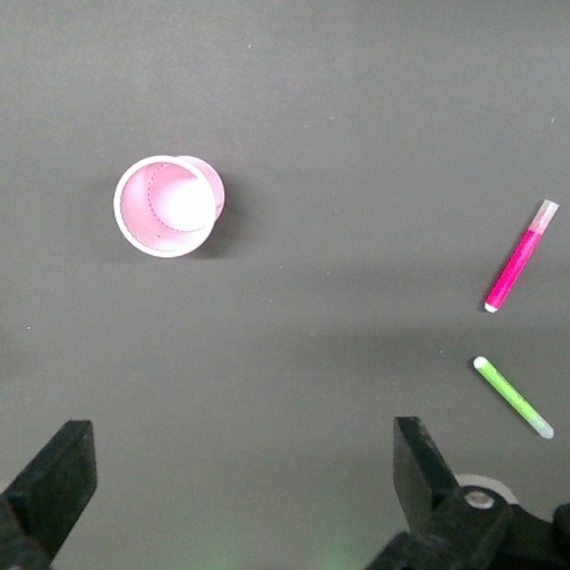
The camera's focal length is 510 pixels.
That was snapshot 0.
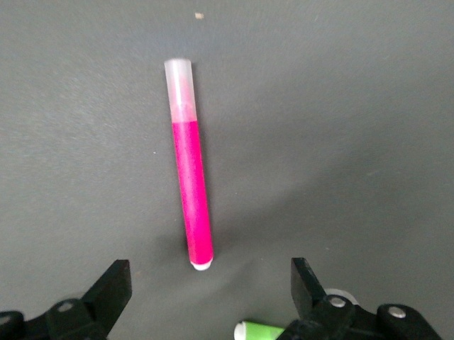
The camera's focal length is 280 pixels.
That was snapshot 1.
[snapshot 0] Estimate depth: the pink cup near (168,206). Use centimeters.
About 54.5 cm.
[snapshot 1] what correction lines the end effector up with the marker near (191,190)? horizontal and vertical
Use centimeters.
Left: 1.3 cm / up: 5.1 cm.
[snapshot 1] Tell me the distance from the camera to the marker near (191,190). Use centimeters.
About 17.1 cm.
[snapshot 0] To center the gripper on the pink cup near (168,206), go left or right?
Left.
